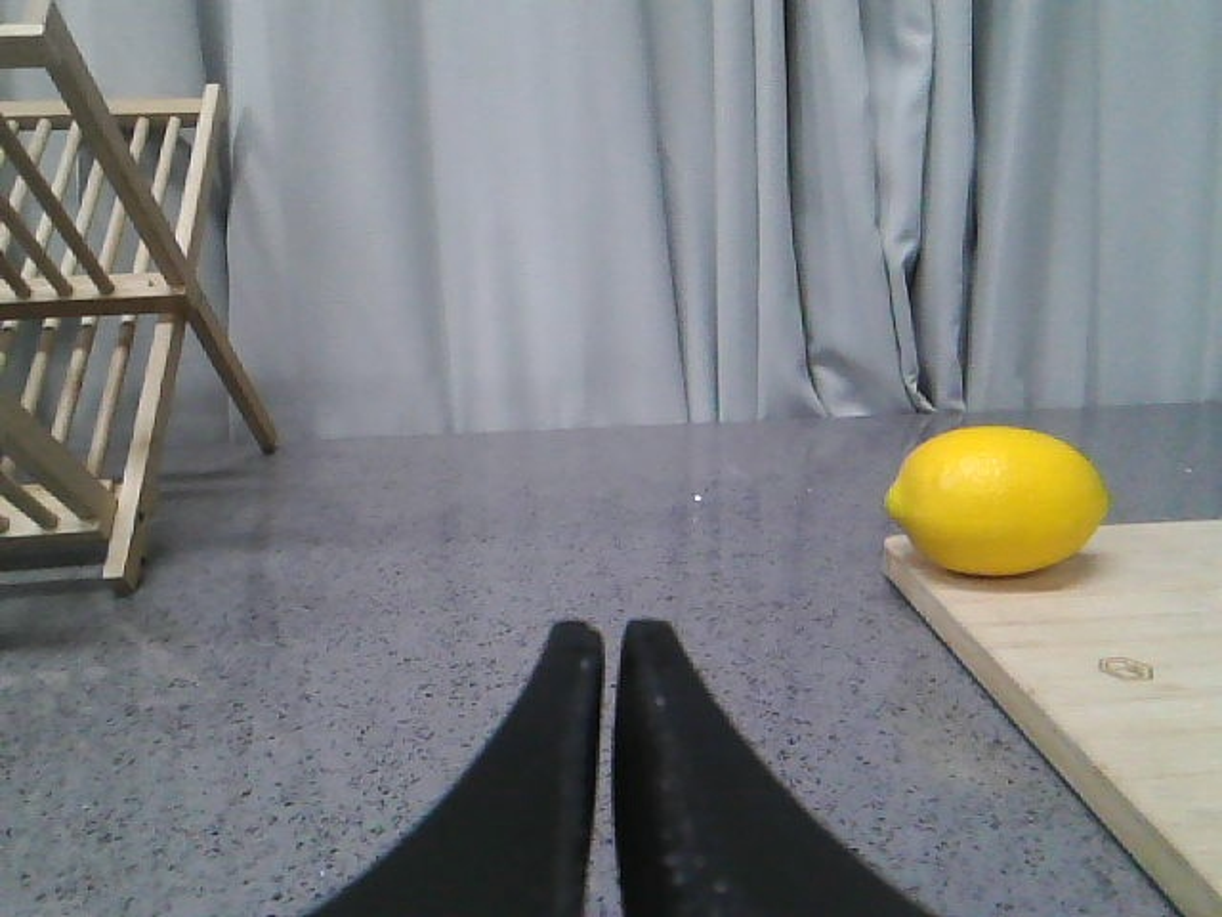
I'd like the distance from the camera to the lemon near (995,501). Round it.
38 cm
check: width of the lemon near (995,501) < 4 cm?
No
